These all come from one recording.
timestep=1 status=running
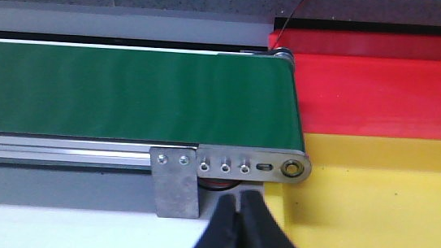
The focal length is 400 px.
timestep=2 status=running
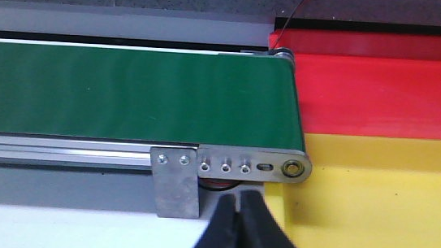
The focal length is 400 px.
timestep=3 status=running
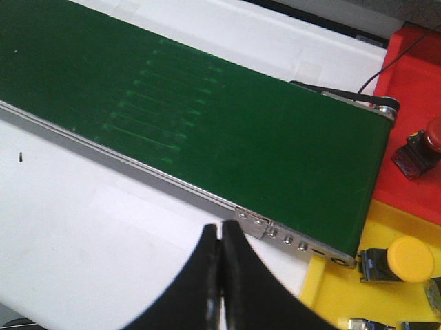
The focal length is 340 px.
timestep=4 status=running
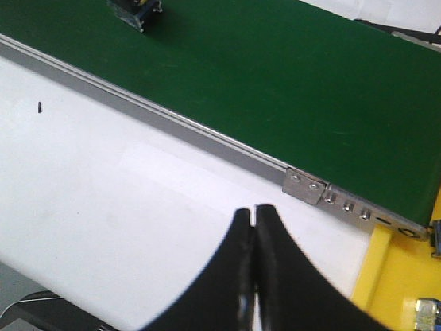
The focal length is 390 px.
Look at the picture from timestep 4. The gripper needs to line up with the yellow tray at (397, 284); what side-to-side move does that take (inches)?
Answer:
4.7 inches to the right.
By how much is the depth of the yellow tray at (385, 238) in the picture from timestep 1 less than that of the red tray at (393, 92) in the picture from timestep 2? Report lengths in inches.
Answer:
7.2 inches.
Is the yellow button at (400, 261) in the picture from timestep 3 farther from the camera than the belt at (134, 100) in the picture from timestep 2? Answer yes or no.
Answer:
No.
